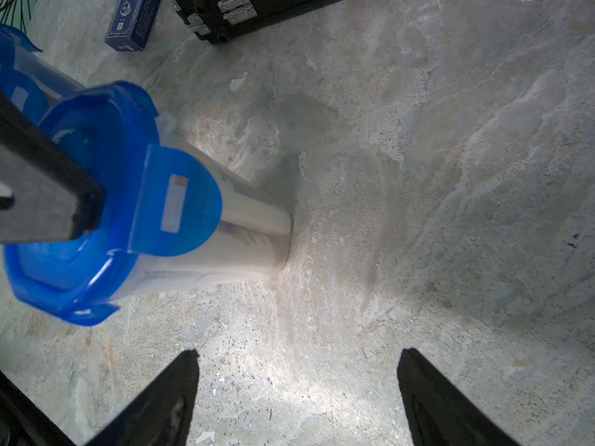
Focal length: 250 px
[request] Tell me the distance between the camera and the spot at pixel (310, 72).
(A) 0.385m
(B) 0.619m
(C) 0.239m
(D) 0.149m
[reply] C
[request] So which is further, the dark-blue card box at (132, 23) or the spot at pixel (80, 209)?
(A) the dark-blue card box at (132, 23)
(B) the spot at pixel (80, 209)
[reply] A
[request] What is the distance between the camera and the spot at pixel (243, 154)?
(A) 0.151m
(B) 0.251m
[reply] B
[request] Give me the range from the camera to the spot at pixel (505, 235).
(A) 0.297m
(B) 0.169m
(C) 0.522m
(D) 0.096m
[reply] B
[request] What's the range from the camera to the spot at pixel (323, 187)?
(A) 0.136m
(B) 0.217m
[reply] B
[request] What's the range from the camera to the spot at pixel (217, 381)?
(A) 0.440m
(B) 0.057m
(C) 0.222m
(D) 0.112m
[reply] C
